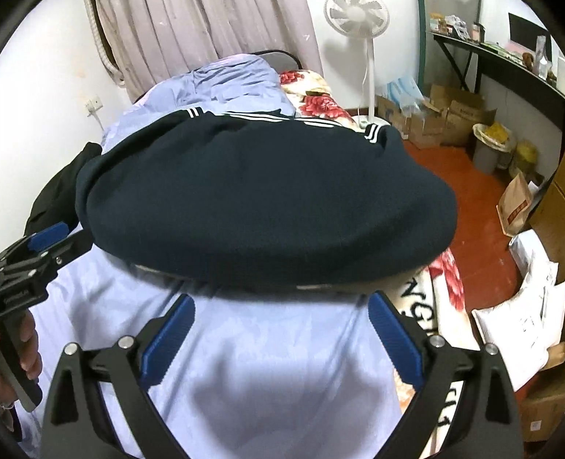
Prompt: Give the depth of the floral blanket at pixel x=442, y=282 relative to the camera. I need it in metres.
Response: 0.231

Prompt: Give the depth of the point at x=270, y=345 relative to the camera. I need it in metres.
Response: 0.182

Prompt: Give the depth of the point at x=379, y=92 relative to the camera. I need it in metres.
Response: 1.179

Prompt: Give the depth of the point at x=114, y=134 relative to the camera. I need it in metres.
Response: 0.653

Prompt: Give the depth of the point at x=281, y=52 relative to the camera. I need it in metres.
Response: 0.975

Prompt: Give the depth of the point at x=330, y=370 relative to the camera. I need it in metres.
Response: 0.161

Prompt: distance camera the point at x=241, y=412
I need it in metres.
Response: 0.145

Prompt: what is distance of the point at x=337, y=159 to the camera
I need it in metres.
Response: 0.240

